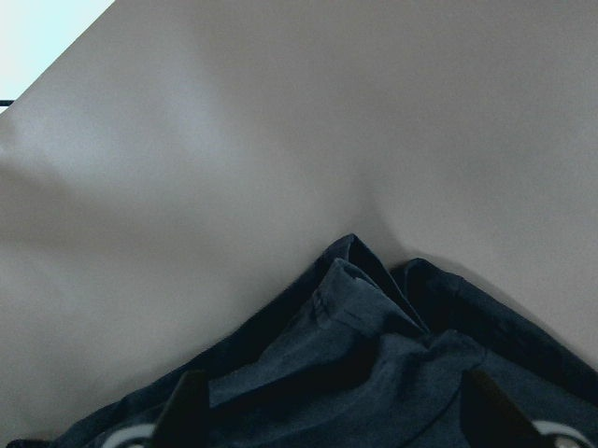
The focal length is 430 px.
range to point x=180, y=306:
28.5 cm
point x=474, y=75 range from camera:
24.6 cm
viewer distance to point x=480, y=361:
22.9 cm
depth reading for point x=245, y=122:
28.6 cm
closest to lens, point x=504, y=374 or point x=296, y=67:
Point x=504, y=374
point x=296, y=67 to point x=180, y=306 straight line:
17.4 cm
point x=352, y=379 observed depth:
23.9 cm
